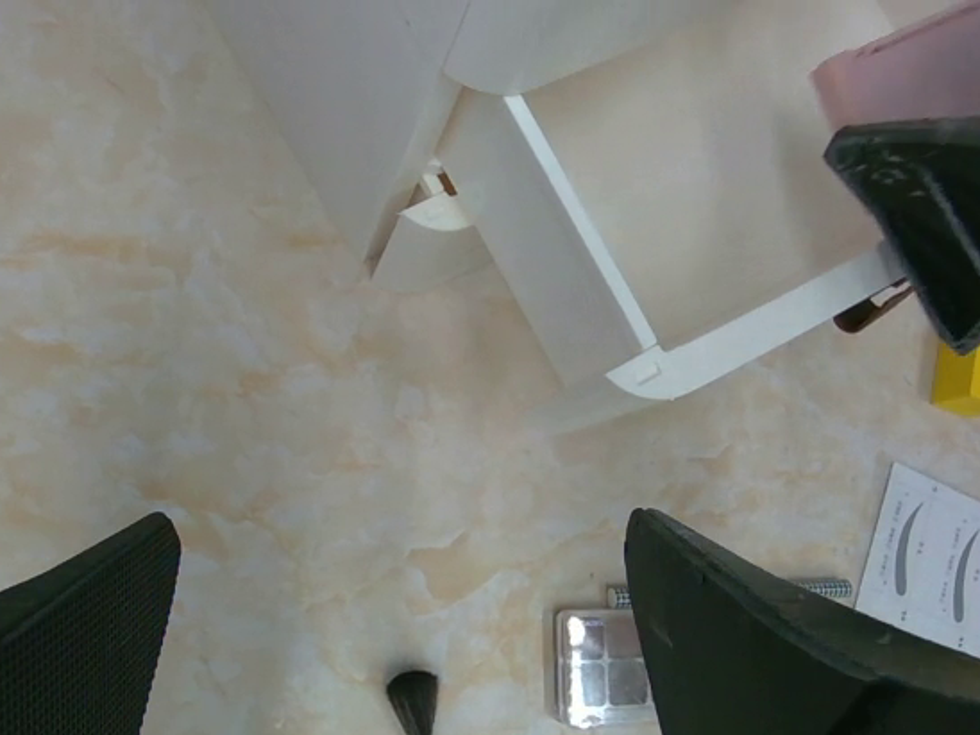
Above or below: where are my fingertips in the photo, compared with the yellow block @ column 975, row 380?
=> In the photo, the fingertips are below the yellow block @ column 975, row 380.
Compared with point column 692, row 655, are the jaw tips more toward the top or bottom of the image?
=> The jaw tips are closer to the top edge than point column 692, row 655.
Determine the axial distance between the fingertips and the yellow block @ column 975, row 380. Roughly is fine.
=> About 8 inches along the axis.
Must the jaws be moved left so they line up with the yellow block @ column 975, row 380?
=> No
